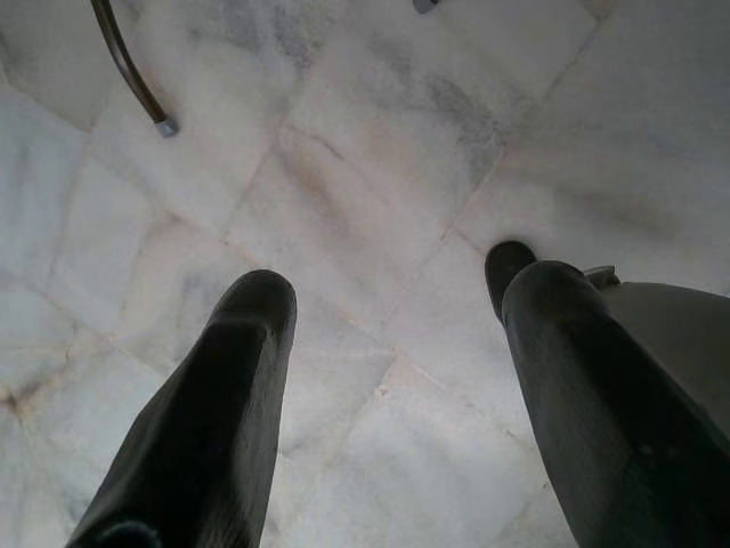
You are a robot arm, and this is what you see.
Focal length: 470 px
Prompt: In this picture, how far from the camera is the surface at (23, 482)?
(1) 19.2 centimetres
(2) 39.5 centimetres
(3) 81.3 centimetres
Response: (3)

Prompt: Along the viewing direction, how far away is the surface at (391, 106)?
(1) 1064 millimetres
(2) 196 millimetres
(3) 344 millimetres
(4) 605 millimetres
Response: (4)

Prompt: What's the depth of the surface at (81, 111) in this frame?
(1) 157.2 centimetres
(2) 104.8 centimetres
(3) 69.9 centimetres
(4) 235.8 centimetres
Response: (3)

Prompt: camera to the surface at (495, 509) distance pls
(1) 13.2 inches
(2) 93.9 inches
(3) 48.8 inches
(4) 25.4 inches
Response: (4)

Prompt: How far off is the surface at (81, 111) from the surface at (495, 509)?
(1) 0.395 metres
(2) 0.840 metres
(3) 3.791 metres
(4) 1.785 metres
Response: (2)

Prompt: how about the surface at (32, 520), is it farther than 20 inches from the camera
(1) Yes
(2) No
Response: (1)

